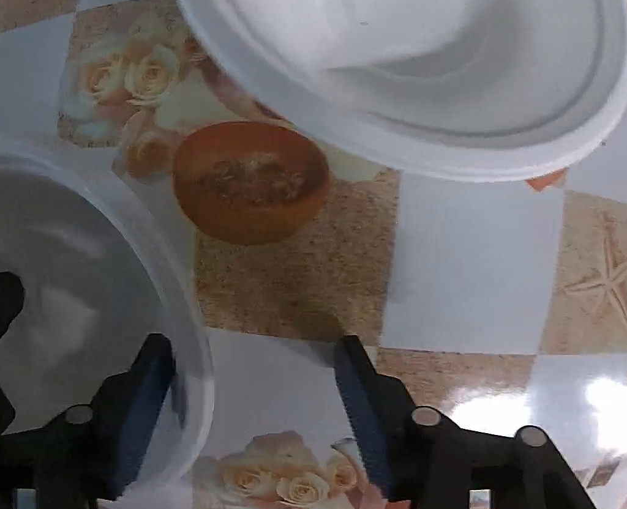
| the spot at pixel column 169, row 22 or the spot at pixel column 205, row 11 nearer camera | the spot at pixel column 205, row 11 |
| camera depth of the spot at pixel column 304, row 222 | 121 millimetres |
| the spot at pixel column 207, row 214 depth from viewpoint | 121 millimetres |
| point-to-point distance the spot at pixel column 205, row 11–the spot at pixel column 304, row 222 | 70 millimetres |
